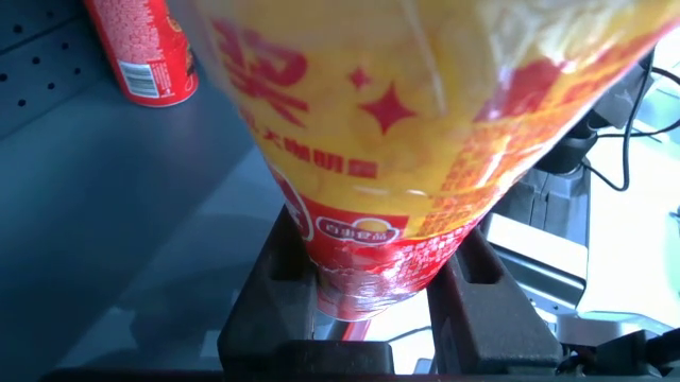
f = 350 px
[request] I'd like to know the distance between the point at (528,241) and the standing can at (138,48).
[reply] 463 mm
